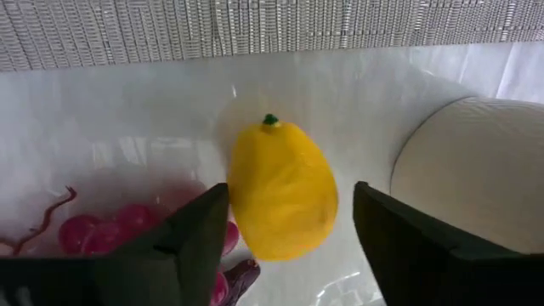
Going straight to the red fruit located at (76,228) from the yellow lemon, does the wrist move toward the image's right or left side? -> left
Suppose the picture is reflected across a vertical line. Would the yellow lemon then sit to the right or left of the red fruit located at (76,228)? -> left
